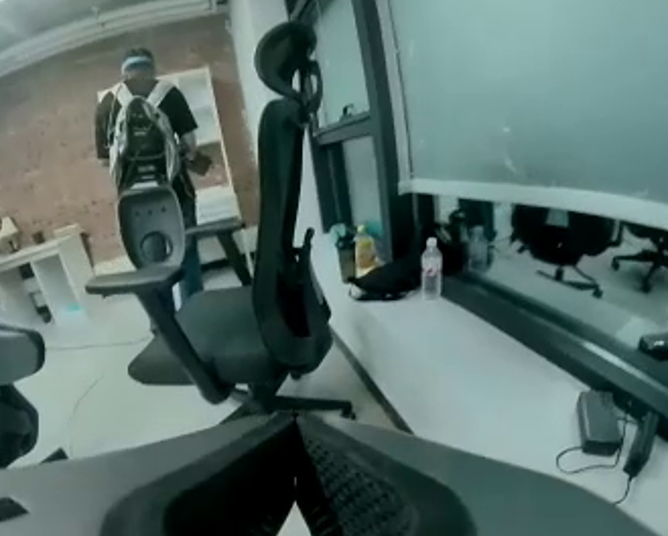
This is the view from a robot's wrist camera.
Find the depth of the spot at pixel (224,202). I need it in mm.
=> Roughly 2454 mm.
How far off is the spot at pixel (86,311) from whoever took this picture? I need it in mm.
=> I'd estimate 2304 mm.
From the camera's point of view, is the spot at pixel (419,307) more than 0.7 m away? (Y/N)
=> Y.
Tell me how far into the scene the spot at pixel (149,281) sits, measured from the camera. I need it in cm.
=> Around 55.7 cm.
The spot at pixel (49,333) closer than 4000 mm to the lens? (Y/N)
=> Y.
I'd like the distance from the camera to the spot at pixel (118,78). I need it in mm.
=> Depth: 2230 mm.
